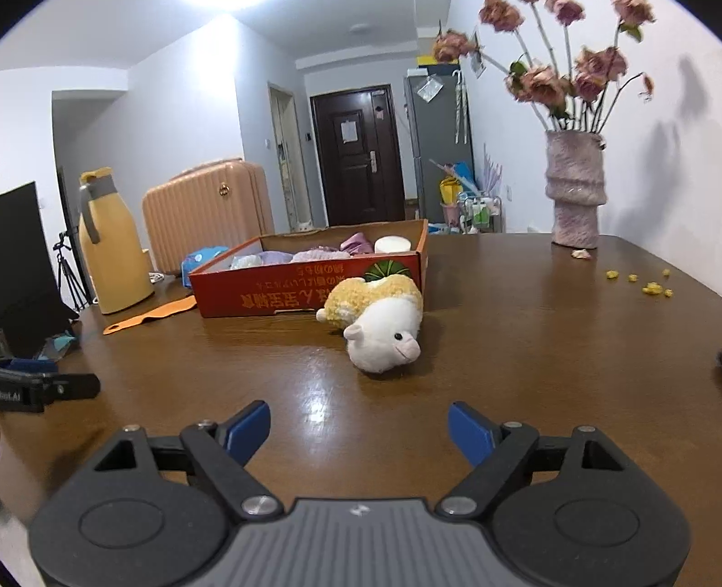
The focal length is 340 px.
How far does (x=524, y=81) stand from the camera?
0.419m

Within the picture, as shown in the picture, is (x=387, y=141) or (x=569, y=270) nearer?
(x=569, y=270)

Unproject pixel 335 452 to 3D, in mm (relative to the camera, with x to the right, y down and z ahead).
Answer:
(-17, 106, 209)

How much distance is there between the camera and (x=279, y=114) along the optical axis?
3613 millimetres

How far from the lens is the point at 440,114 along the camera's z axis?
274.3cm

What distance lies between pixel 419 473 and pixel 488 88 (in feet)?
7.808

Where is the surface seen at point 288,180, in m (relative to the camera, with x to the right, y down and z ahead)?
(-0.857, -1.357, 3.833)

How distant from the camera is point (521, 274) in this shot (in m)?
0.474

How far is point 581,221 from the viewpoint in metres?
0.560

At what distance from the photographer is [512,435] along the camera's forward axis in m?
0.080

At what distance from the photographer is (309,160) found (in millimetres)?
4428

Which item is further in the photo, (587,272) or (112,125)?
(112,125)

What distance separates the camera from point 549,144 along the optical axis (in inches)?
22.05

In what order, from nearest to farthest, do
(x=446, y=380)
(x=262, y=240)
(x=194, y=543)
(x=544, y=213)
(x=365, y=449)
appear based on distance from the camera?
1. (x=194, y=543)
2. (x=365, y=449)
3. (x=446, y=380)
4. (x=262, y=240)
5. (x=544, y=213)

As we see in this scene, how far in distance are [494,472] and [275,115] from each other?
4122mm

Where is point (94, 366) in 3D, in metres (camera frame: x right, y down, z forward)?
(-0.382, 0.094, 0.367)

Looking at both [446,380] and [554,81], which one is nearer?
[446,380]

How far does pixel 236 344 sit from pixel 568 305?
0.405 meters

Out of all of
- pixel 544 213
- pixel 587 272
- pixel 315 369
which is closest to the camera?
pixel 315 369

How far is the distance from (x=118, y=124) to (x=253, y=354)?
154.14 inches

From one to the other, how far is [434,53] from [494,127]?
1793 millimetres

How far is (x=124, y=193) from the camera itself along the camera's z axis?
291.8 centimetres

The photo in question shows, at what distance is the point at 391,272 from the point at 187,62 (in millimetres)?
3407
